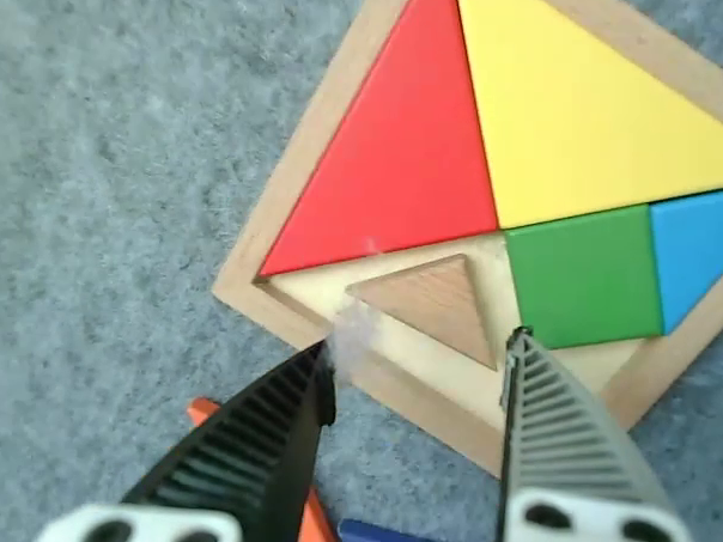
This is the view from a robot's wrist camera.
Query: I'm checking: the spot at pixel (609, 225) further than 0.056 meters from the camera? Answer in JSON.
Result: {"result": true}
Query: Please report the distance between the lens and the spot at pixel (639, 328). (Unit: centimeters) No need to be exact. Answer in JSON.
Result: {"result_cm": 14}
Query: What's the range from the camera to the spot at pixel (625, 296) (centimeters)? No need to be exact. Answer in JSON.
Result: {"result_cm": 14}
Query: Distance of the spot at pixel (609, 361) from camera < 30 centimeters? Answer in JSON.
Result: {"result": true}
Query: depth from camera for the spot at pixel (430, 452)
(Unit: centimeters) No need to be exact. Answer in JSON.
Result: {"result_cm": 17}
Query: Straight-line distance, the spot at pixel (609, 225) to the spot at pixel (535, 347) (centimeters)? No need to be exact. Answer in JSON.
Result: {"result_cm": 4}
